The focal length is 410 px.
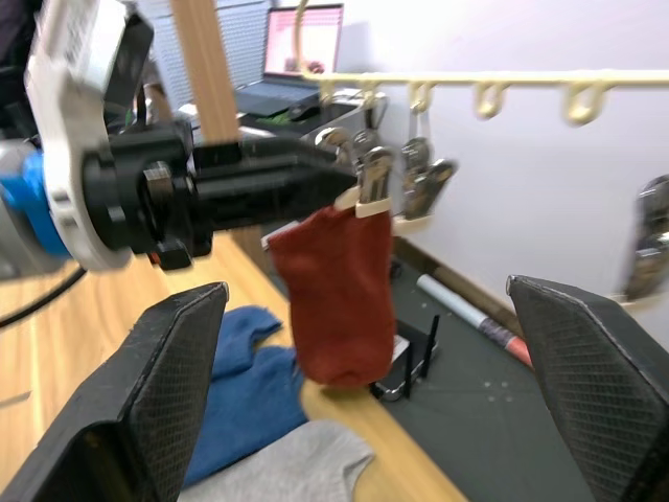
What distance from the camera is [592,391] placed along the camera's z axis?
0.237ft

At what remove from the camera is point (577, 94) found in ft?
0.478

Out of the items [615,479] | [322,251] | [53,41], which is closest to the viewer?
[615,479]

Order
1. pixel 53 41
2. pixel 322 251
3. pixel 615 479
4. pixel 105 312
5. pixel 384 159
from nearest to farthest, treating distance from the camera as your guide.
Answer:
1. pixel 615 479
2. pixel 53 41
3. pixel 384 159
4. pixel 322 251
5. pixel 105 312

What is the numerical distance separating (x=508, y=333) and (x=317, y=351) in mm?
1011

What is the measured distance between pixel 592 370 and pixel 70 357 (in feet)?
1.488

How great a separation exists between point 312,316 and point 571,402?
0.794 ft

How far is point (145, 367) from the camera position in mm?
65

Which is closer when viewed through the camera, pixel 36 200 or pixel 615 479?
pixel 615 479

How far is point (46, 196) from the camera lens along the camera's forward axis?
0.149 metres

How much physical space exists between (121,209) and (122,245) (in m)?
0.019

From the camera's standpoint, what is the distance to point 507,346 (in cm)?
116.2

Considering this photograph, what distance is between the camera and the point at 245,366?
0.370 metres

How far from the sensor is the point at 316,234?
26.2 centimetres

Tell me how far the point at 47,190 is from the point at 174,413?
11.6 centimetres

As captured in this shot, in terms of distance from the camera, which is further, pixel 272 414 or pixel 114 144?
pixel 272 414

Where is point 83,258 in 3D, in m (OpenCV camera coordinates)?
(-0.098, 0.004, 0.159)

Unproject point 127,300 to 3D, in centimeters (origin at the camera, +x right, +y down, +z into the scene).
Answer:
(-23.4, 5.8, 46.0)

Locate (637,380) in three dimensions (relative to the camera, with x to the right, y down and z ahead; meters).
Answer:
(0.046, 0.020, 0.062)

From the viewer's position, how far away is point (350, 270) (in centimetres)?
28.5

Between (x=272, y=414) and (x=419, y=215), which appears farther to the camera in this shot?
(x=272, y=414)

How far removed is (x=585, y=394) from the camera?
7.4 cm

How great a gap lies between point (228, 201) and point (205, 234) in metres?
0.019
